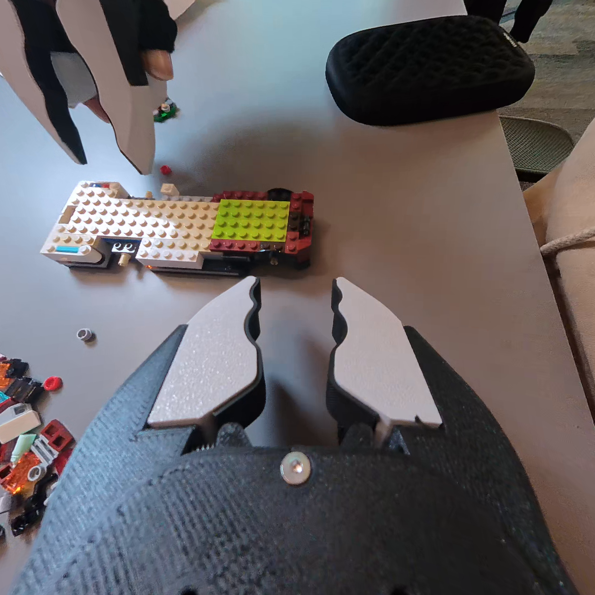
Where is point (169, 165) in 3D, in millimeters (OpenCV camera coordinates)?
(-112, -115, 219)

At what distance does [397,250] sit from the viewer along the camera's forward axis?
17.9 cm

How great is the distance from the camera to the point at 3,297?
0.574 ft

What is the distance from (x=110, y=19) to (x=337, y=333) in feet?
0.616

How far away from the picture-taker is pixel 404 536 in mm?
41

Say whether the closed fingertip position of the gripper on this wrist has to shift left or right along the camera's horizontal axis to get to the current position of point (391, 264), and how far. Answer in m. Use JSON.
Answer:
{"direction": "right", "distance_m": 0.067}

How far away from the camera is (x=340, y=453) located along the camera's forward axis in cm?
5.2

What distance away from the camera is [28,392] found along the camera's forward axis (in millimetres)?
144

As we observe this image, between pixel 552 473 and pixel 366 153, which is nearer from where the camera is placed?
pixel 552 473

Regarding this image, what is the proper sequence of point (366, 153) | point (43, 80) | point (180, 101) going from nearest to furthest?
1. point (43, 80)
2. point (366, 153)
3. point (180, 101)

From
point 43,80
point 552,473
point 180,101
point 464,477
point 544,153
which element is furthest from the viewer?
point 544,153

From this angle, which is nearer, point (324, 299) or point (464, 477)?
point (464, 477)

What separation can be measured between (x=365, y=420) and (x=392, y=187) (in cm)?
19.0

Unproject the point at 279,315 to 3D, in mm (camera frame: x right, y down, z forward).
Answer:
(-12, 12, 164)

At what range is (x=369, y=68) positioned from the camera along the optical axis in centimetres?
22.9

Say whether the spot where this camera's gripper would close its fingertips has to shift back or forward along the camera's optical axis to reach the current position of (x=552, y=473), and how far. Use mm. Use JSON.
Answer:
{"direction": "back", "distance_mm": 18}

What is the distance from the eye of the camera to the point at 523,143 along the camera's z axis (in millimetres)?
311

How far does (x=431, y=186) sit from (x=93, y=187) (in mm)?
261

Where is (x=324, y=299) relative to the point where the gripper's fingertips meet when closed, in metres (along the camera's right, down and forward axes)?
(0.019, 0.010, 0.023)

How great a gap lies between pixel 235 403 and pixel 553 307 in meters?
0.203

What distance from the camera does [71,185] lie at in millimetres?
213

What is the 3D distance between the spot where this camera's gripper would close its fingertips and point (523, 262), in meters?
0.159

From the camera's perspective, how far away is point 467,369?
14.7 cm

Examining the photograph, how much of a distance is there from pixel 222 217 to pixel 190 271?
44 millimetres

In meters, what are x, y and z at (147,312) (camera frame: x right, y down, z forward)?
(-0.101, 0.010, 0.168)

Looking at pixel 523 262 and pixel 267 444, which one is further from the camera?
pixel 523 262

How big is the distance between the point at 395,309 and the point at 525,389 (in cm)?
8.1
